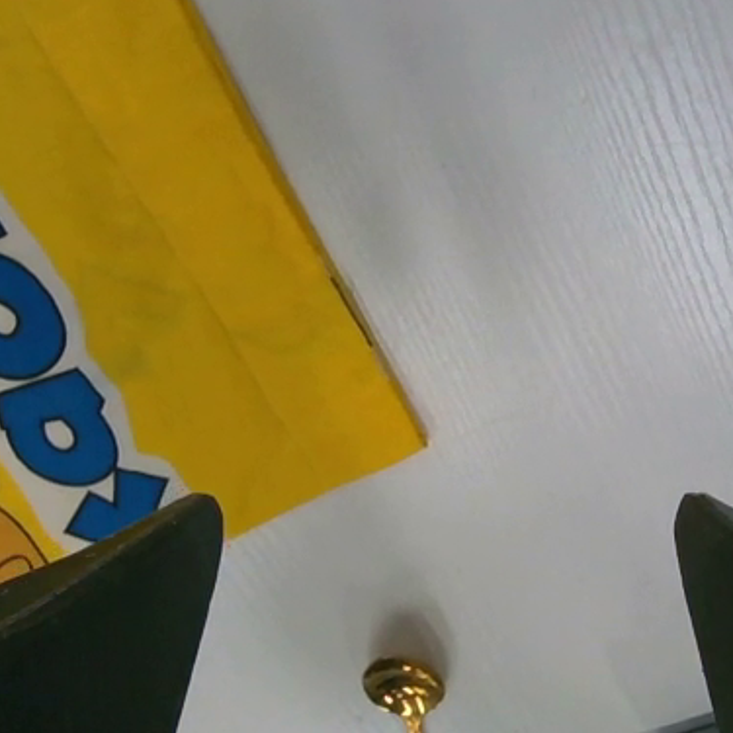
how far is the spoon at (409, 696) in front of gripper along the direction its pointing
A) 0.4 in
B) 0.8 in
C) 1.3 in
C
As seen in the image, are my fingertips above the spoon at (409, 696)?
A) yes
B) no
A
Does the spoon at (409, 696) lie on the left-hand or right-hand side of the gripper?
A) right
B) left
B
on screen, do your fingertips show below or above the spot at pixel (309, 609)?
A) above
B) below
A
